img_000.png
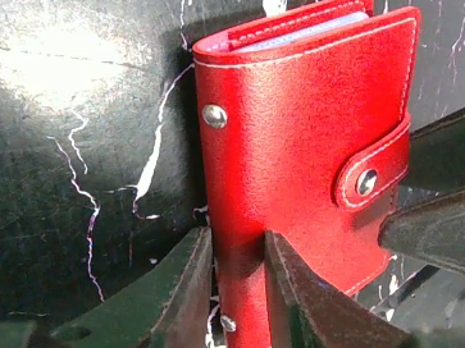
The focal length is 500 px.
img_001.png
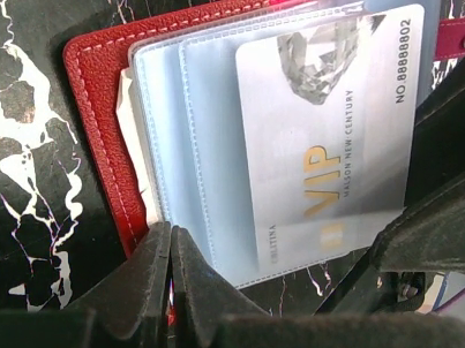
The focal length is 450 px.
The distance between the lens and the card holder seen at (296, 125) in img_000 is 13.4 cm.
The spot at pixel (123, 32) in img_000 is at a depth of 11.2 cm.
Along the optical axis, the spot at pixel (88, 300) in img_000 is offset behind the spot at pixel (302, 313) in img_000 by 4.7 cm.
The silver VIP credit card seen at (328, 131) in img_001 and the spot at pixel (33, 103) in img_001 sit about 8.6 cm from each other.
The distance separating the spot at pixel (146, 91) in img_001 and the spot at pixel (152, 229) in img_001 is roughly 4.1 cm.
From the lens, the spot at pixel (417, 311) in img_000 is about 30.7 cm away.
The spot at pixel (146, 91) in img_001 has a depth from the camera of 12.4 cm.
